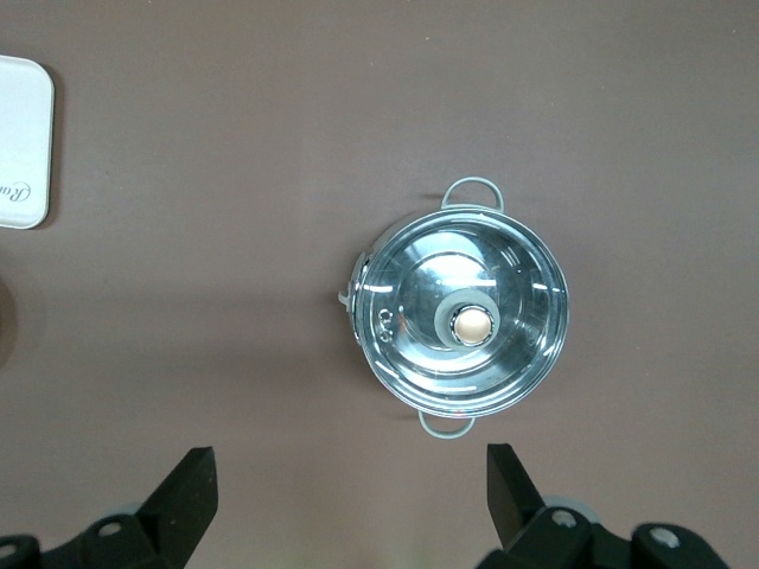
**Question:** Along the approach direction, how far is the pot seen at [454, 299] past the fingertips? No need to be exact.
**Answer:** 33 cm

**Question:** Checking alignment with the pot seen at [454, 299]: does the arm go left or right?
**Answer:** Right

